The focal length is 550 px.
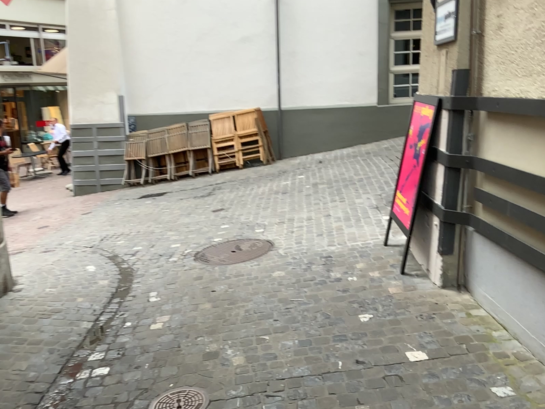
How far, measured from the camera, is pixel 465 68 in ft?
10.8

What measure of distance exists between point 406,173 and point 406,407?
6.21 feet

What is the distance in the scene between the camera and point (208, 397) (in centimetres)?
266

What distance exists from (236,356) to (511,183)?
170cm

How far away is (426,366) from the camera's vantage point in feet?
8.84

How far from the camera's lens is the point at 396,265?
3.95 meters

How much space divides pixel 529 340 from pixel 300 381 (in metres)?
1.12

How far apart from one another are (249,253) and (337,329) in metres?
1.60

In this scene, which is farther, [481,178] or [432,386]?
[481,178]

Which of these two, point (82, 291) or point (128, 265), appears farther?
point (128, 265)

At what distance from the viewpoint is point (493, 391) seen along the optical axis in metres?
2.44

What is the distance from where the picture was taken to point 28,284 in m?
4.40

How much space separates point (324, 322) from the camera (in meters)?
3.27

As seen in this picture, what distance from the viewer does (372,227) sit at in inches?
190

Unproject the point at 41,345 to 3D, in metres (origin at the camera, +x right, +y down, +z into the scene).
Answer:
(-1.42, 0.87, 3.32)

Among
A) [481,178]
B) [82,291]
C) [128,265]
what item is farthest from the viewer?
[128,265]

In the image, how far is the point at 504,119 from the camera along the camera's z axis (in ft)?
9.35

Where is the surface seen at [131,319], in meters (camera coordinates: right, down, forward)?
(-0.95, 0.77, 3.64)

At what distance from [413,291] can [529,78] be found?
149 centimetres

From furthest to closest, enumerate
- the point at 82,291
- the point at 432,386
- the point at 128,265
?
the point at 128,265 → the point at 82,291 → the point at 432,386

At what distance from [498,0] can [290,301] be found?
2.12 metres

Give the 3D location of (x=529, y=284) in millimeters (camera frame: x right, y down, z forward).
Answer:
(1224, 378, 2635)

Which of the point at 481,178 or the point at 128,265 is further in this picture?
the point at 128,265
